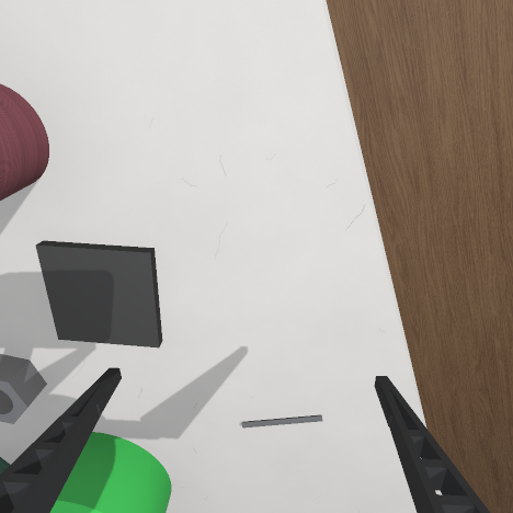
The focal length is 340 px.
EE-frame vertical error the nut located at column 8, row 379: 7.2cm down
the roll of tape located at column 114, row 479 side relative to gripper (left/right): left
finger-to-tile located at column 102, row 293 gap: 11.7cm
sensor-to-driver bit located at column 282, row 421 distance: 23.5cm
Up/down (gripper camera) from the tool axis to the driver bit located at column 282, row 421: down
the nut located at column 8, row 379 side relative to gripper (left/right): left
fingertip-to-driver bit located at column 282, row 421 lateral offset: 1.8cm right
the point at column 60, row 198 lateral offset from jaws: 10.5cm left
